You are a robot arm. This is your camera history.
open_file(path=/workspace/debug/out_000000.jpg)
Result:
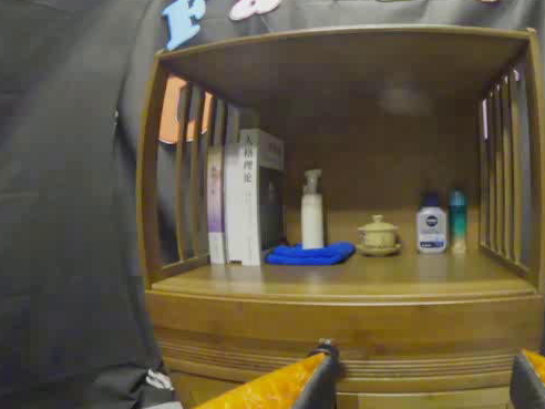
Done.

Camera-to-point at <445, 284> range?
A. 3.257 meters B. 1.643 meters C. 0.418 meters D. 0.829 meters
C.
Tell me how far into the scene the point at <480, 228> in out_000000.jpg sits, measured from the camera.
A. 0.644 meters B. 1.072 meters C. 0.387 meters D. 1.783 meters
A.
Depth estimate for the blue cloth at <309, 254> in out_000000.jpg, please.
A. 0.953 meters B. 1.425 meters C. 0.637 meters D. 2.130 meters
C.
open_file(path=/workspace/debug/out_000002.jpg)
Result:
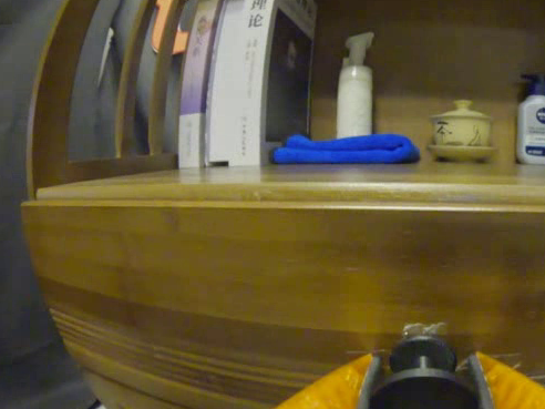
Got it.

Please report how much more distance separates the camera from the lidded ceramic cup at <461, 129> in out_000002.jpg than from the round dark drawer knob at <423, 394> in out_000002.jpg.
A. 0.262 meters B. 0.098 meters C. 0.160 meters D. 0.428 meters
A.
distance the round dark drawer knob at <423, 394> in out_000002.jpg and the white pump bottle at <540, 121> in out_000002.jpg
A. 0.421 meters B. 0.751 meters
A.
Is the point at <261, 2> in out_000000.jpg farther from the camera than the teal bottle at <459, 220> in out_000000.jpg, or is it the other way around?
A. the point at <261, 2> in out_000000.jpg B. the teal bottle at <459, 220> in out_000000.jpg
A.
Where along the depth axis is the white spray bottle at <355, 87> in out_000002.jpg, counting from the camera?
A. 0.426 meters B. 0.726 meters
A.
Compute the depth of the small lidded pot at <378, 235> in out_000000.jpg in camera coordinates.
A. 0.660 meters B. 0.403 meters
A.
